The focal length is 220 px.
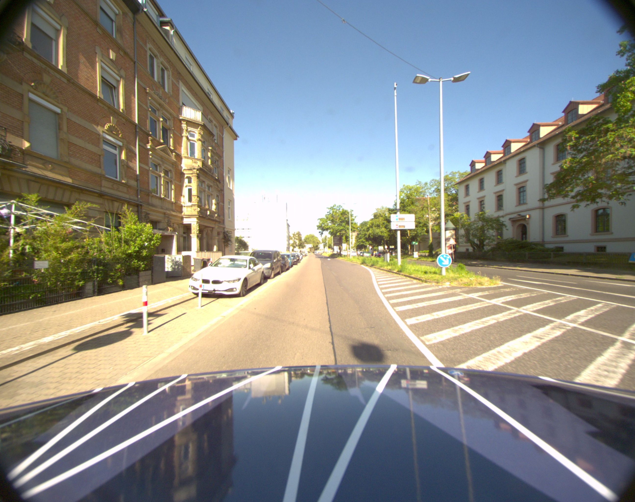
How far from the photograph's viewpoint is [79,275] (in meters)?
7.02

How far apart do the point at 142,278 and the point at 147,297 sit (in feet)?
6.56

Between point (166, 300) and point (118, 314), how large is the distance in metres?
1.67

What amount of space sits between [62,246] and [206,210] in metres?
12.5

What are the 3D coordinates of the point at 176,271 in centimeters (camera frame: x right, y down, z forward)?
(-775, 97, 1211)

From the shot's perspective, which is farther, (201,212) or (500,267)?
(500,267)

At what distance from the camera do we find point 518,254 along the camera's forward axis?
23.1 m

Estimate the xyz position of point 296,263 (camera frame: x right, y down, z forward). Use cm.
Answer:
(-267, 126, 2724)

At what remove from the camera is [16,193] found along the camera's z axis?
7817mm

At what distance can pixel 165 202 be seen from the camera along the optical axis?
15424mm

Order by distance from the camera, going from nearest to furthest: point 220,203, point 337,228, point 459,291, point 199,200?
point 459,291
point 199,200
point 220,203
point 337,228

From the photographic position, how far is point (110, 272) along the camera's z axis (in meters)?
8.06

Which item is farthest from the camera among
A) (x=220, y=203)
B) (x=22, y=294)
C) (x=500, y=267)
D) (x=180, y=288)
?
(x=220, y=203)

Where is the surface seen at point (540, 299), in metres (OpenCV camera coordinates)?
(6.84, 1.42, 6.89)

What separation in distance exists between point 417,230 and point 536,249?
19.7 meters

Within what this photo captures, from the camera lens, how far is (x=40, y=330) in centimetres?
470

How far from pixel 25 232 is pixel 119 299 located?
315cm

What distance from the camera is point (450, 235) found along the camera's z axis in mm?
28616

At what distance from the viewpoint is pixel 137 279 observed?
29.9ft

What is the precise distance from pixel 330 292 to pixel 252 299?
10.2 ft

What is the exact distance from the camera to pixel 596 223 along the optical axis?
68.8ft

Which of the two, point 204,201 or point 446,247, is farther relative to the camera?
point 446,247

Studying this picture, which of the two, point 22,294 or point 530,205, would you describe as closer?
point 22,294
